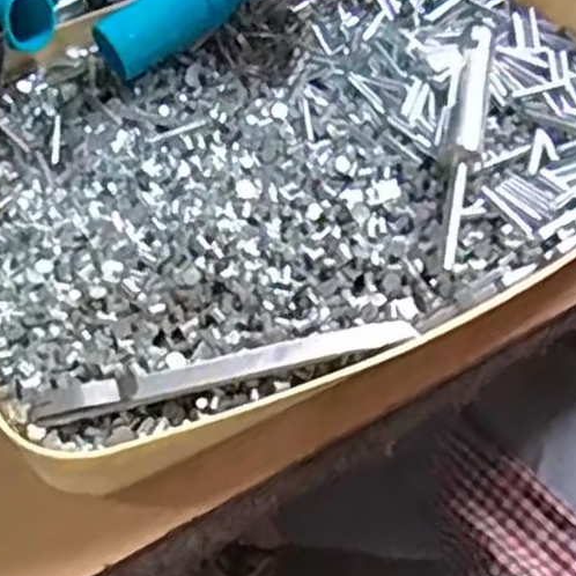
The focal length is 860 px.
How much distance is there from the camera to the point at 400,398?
1.224 ft

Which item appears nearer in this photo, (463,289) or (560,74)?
(463,289)

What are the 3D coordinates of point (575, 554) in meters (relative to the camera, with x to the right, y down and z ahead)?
(0.151, 0.139, 0.464)

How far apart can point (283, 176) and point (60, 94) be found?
0.121 m

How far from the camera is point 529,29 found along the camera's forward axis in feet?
1.429

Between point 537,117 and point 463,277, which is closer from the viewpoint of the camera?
point 463,277

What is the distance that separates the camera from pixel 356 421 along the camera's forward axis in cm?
36.7

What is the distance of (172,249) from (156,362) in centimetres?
4.8

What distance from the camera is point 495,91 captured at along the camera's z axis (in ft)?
1.324

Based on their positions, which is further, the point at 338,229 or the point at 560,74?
the point at 560,74

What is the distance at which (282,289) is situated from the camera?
0.337 metres

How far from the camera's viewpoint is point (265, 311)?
1.089ft

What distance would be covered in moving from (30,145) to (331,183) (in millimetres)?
142

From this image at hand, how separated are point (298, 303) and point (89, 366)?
0.081m

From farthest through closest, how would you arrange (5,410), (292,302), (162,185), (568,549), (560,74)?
(568,549) > (560,74) > (162,185) > (292,302) > (5,410)

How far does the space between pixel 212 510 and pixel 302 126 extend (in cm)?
17.1

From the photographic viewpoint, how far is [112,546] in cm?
32.7

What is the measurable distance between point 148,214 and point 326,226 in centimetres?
7.4

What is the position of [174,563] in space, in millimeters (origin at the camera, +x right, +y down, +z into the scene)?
(-43, 103, 336)

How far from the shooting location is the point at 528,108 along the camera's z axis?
1.300 ft

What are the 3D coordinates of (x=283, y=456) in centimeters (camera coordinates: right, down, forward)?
(-0.2, 6.7, 35.6)

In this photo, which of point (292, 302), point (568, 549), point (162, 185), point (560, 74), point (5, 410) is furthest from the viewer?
point (568, 549)

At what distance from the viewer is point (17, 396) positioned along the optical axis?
0.304 m
